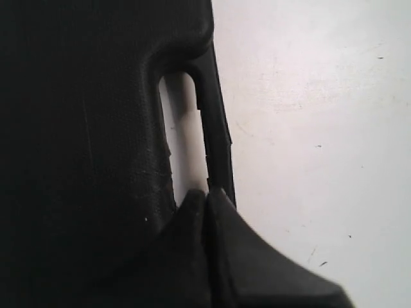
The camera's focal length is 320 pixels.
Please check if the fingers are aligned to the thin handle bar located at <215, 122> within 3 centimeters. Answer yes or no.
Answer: yes
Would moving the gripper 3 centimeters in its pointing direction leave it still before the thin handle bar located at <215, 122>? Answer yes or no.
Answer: yes
